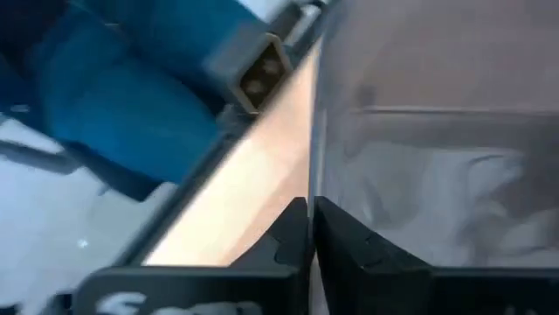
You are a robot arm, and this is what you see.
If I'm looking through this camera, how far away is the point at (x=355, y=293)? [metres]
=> 0.062 m
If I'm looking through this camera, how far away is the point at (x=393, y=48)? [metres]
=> 0.224 m
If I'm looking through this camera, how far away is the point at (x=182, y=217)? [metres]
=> 0.226 m
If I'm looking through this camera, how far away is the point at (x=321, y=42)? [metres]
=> 0.243 m
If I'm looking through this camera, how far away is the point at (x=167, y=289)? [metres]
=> 0.035 m
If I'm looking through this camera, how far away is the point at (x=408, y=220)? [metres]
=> 0.184 m
